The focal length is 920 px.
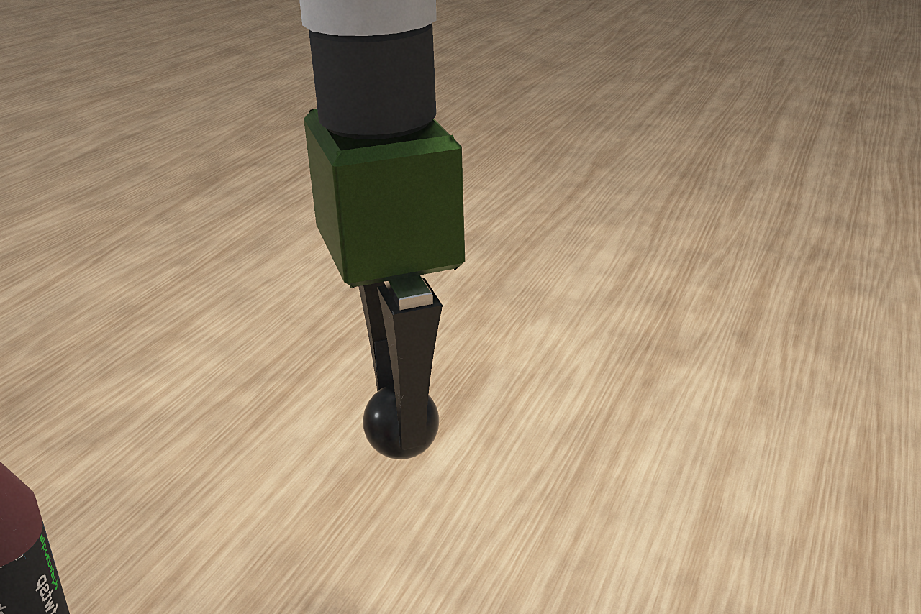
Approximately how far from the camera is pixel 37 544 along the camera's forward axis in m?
0.49

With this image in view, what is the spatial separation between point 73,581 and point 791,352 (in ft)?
2.06

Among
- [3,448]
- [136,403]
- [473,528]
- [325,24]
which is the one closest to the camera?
[325,24]

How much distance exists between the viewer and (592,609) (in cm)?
58.0

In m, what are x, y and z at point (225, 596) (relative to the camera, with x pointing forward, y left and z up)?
(0.590, 0.151, -0.186)

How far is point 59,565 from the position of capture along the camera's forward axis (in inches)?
24.22

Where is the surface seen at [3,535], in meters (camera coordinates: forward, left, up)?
(0.473, 0.235, -0.118)

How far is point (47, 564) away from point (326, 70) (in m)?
0.32

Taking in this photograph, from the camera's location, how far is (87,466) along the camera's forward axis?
2.318ft

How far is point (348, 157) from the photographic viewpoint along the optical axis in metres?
0.37

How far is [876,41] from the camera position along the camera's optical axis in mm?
1958

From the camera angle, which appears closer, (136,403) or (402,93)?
(402,93)

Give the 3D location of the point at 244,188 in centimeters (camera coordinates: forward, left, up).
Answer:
(121.8, 28.7, 15.7)

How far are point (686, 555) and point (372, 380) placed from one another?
0.32 meters

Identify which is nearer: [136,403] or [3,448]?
[3,448]

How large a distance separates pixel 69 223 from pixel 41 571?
2.326 ft

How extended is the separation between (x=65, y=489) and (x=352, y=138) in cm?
44.3

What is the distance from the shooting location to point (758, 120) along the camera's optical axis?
1472mm

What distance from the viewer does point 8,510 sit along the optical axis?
1.561 ft

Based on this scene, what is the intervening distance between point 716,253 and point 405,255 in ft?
2.35

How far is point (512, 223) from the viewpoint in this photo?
3.651 ft

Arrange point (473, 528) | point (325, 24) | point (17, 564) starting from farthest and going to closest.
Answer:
1. point (473, 528)
2. point (17, 564)
3. point (325, 24)

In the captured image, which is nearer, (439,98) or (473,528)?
(473,528)
